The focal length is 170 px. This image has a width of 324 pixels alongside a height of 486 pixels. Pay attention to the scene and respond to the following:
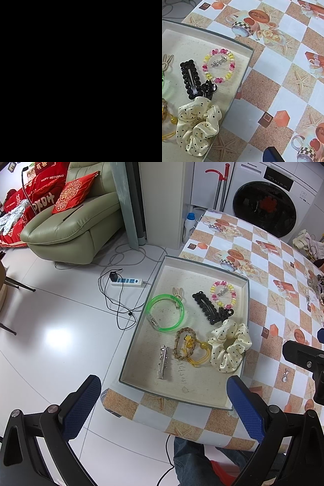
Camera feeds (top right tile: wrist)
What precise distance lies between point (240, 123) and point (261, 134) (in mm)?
43

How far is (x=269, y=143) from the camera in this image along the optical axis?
0.948 ft

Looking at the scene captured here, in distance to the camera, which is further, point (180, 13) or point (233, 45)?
point (180, 13)

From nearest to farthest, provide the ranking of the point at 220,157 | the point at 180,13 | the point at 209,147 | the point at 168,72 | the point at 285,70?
the point at 209,147 < the point at 220,157 < the point at 168,72 < the point at 285,70 < the point at 180,13

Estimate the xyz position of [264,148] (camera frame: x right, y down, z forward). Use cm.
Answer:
(4.2, 11.8, 28.5)

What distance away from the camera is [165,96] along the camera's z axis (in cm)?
29.2

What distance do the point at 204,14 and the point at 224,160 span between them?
0.33 m

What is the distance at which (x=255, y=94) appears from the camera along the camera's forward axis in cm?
31.9

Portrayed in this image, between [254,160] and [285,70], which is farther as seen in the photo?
[285,70]

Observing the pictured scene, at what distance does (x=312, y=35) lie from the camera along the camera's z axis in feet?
1.28

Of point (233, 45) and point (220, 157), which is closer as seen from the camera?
point (220, 157)

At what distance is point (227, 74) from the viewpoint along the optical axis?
318 millimetres

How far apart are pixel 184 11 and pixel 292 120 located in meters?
1.08

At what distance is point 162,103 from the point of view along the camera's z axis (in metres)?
0.28

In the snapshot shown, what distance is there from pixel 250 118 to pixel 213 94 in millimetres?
80

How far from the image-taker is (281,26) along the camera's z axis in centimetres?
38.8

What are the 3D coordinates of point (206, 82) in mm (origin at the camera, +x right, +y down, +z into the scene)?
(-67, 1, 306)

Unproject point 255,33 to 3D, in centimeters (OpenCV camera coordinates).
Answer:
(3.1, -10.6, 37.1)

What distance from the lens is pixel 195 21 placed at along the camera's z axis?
0.37m

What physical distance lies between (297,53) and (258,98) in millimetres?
143

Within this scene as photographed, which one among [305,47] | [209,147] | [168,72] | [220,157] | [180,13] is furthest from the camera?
[180,13]

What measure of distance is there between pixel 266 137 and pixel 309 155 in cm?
9.7

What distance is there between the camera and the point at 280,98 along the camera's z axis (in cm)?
32.1
